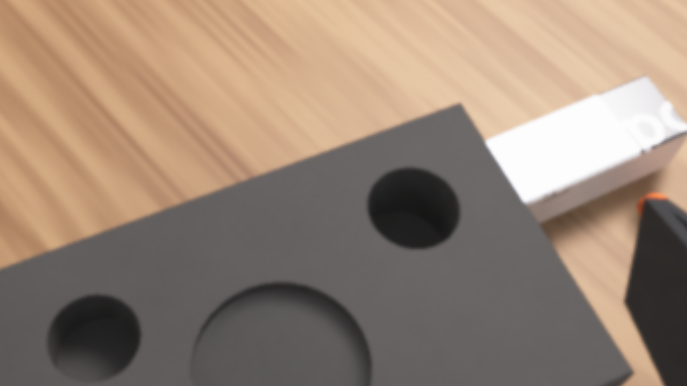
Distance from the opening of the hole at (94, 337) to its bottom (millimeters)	12
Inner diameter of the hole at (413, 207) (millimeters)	19
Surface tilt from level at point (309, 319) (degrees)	0
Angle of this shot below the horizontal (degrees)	60
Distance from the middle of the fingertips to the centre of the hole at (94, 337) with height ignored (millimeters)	33
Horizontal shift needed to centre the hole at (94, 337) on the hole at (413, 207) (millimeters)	66
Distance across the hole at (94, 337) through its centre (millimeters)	17
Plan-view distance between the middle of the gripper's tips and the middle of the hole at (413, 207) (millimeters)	45
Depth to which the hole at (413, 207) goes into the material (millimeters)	19
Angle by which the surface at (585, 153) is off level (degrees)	0
